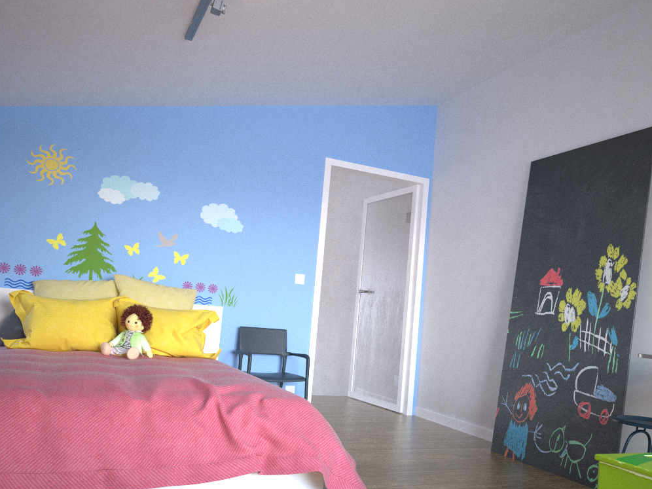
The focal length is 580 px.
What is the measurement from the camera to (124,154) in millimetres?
4257

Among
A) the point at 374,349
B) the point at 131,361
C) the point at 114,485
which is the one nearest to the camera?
the point at 114,485

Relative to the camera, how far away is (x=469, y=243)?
470 centimetres

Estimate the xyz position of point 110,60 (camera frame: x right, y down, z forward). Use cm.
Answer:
(-125, -106, 342)

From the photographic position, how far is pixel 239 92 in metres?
4.31

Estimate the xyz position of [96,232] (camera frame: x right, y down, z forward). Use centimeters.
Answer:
(-163, -9, 413)

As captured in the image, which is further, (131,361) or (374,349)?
(374,349)

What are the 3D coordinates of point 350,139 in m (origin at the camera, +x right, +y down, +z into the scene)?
(0.21, -0.90, 5.02)

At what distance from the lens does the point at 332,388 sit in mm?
6651

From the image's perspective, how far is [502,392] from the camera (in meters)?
3.83

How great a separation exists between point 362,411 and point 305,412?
2735mm

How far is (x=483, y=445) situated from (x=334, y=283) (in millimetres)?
3316

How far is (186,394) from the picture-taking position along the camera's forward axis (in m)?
2.33

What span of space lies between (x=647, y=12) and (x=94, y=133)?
365 centimetres

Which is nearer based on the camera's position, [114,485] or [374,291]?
[114,485]

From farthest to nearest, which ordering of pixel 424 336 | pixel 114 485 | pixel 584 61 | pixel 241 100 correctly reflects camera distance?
pixel 424 336 → pixel 241 100 → pixel 584 61 → pixel 114 485

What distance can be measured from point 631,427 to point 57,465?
2.88 metres

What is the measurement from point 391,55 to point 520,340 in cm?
208

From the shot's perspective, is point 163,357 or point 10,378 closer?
point 10,378

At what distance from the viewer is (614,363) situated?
10.2 feet

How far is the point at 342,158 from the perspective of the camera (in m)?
4.98

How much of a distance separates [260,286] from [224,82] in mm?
1545

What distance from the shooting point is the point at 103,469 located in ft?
6.61
